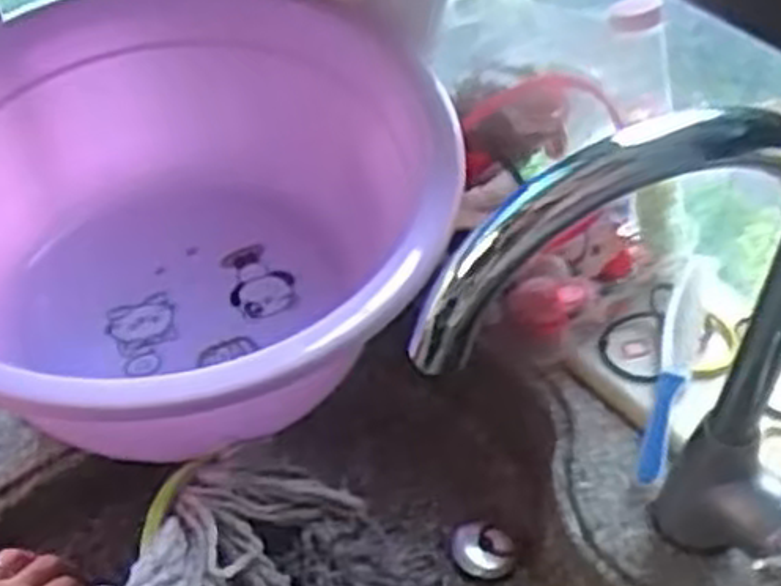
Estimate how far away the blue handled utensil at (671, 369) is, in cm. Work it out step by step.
Edge pixels: (697, 255), (651, 486)
True size ≈ 15.9 cm
Apparent size = √((697 − 651)² + (486 − 255)²) = 236 px
Focal length ≈ 1090 px
Depth = focal length × true size ÷ apparent size = 1090 × 15.9 ÷ 236 = 73.4 cm
